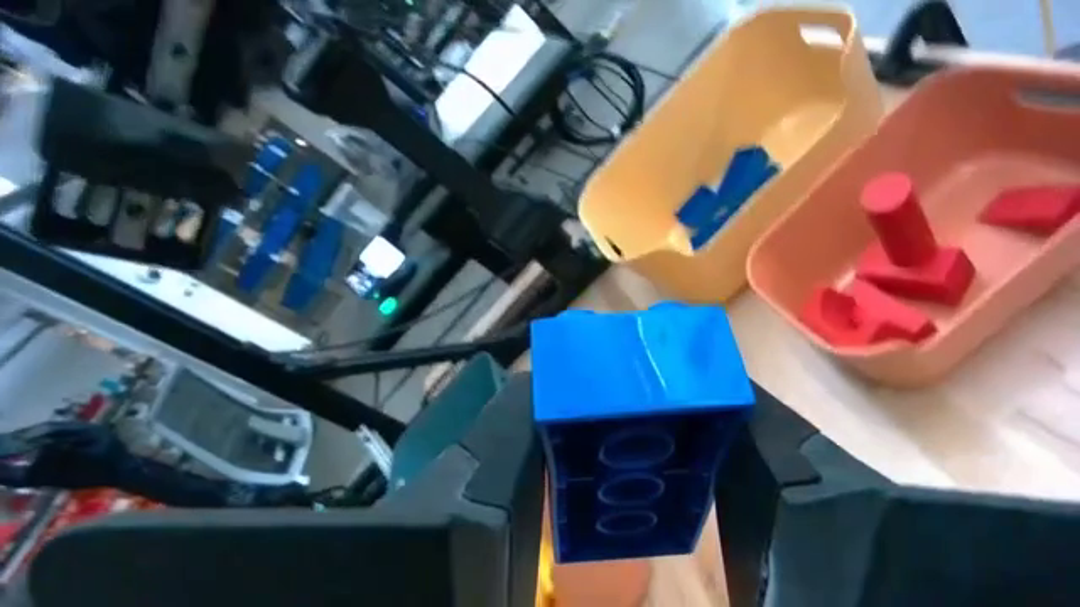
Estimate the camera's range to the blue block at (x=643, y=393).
About 7.7 centimetres.
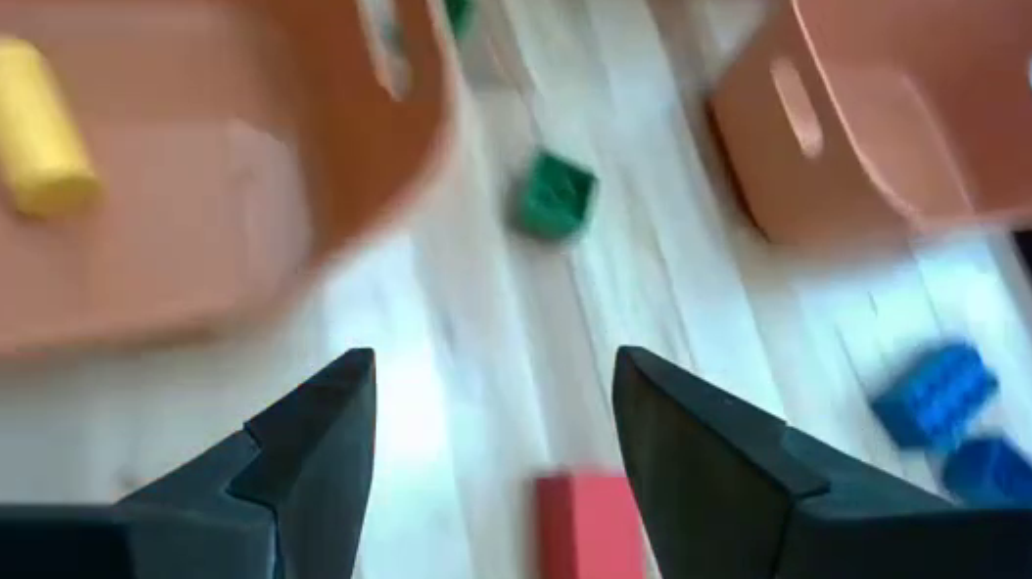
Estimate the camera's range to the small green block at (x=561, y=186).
About 30.1 centimetres.
